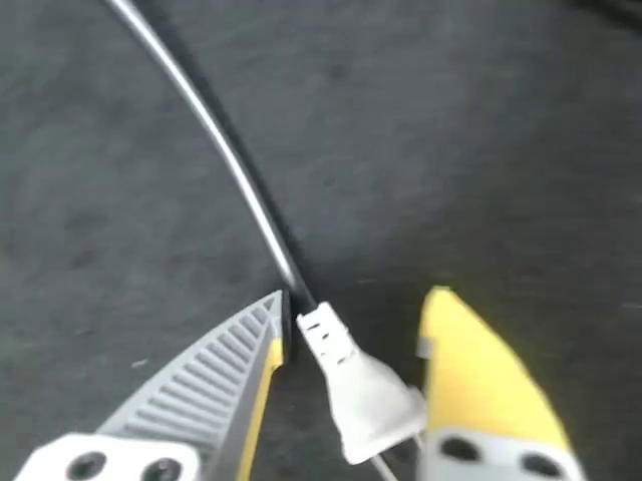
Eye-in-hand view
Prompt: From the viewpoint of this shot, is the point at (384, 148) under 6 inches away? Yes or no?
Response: yes

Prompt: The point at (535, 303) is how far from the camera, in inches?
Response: around 3.7 inches

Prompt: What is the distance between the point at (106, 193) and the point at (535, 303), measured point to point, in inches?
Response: around 3.5 inches

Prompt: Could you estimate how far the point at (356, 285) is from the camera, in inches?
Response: around 3.7 inches

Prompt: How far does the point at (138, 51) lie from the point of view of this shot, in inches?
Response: around 3.2 inches

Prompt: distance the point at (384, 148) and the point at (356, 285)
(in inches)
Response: around 1.1 inches

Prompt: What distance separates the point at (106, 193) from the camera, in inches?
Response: around 3.5 inches

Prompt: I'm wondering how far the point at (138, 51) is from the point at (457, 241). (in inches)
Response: around 2.7 inches

